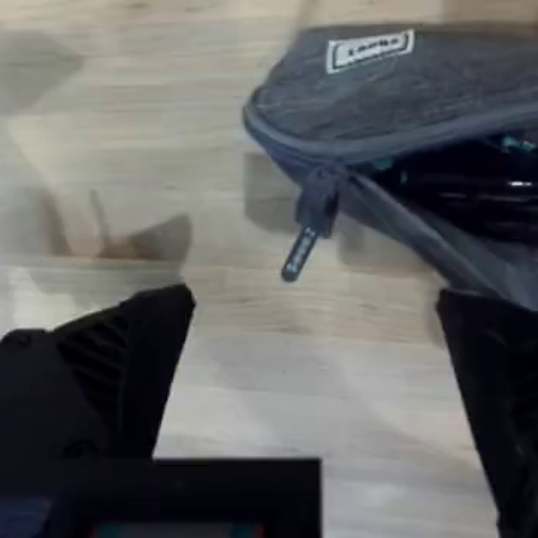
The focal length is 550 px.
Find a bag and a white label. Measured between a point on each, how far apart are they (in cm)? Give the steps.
Bag: at (375, 91), depth ≈ 20.9 cm
White label: at (359, 51), depth ≈ 22.8 cm
Offset in the image plane ≈ 2.4 cm
Depth offset = 22.8 − 20.9 = 1.9 cm
Total distance = √(offset in the image plane² + depth offset²) = √(2.4² + 1.9²) = 3.1 cm
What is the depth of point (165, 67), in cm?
29.6
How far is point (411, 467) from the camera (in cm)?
36.1
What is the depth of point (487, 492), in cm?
35.7
